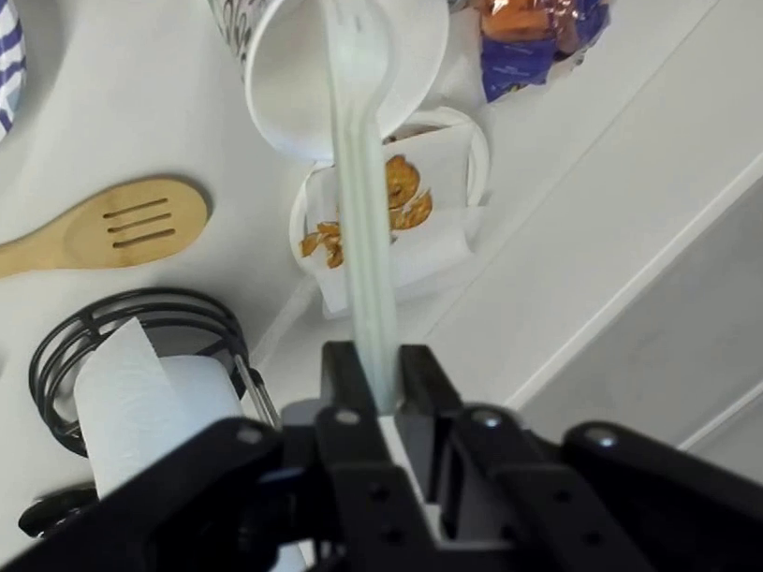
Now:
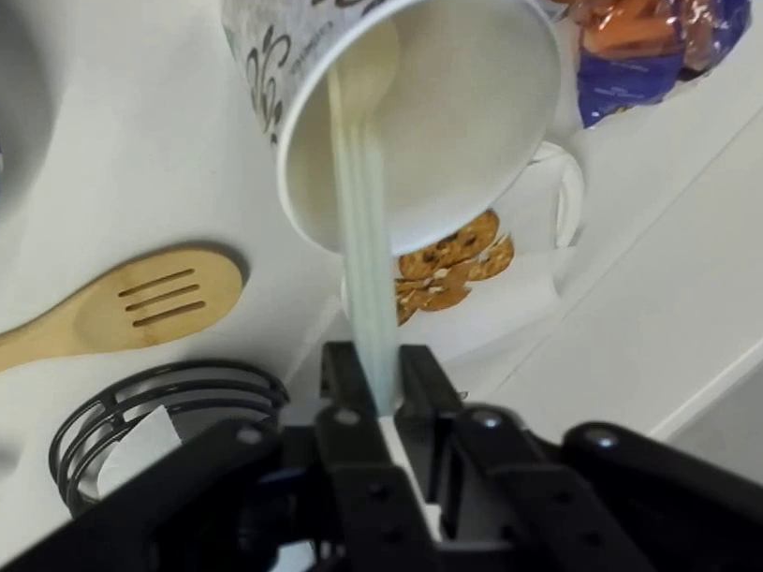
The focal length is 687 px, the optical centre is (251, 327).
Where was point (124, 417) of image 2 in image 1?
[100, 330]
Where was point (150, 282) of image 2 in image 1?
[131, 207]
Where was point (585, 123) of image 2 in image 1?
[488, 98]
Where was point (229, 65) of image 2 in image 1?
[207, 15]
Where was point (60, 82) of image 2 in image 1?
[72, 23]
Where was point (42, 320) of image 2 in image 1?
[37, 234]
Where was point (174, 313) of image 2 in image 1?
[148, 238]
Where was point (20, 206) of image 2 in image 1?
[29, 127]
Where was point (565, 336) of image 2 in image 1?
[478, 294]
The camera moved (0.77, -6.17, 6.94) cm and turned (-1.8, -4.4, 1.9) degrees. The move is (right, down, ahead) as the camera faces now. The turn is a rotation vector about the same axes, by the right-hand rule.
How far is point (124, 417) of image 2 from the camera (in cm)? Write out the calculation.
Same point in image 1: (100, 330)
Lens distortion: small
With the camera's turn undone = (100, 330) rotated by (1.8, 4.4, -1.9) degrees = (154, 313)
Parallax in y = 313 - 417 = -104 px
Pixels from centre = 313 - 327 = -14 px
Depth = (focal length * move down - pixels from centre * move ahead) / parallax = (687 * (-6.17) - (-14) * 6.94) / (-104) = (-4238.79 - (-97.16)) / (-104) = -4141.63 / (-104) = 39.8 cm
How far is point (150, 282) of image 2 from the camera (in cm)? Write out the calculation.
Same point in image 1: (131, 207)
Lens distortion: small
With the camera's turn undone = (131, 207) rotated by (1.8, 4.4, -1.9) degrees = (180, 189)
Parallax in y = 189 - 282 = -93 px
Pixels from centre = 189 - 327 = -138 px
Depth = (focal length * move down - pixels from centre * move ahead) / parallax = (687 * (-6.17) - (-138) * 6.94) / (-93) = (-4238.79 - (-957.72)) / (-93) = -3281.07 / (-93) = 35.3 cm
